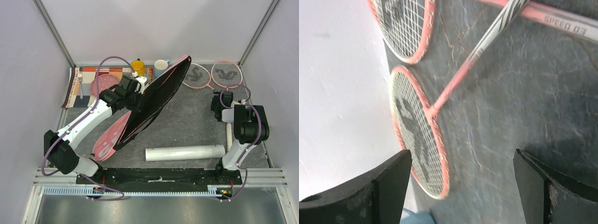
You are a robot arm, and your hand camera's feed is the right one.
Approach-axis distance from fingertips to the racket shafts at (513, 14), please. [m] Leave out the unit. 0.022
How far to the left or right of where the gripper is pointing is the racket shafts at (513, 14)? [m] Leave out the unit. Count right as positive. 0.023
